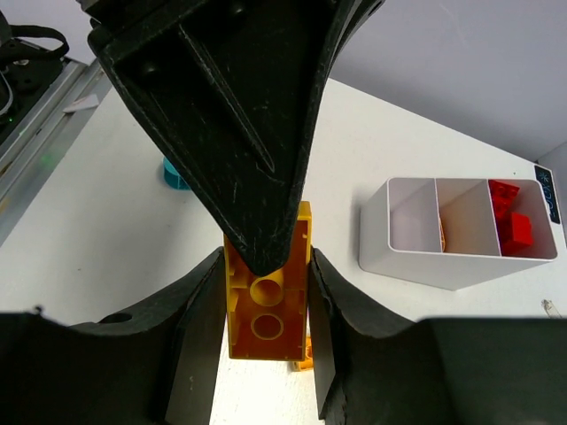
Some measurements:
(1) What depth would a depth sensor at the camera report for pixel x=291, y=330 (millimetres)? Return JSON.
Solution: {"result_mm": 137}
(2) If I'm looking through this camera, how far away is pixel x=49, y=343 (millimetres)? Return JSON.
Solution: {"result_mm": 35}
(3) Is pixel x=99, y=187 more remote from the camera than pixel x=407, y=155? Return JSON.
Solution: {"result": false}
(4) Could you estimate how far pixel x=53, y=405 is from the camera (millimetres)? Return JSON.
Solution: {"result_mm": 37}
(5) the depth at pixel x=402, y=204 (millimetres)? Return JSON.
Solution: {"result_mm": 440}
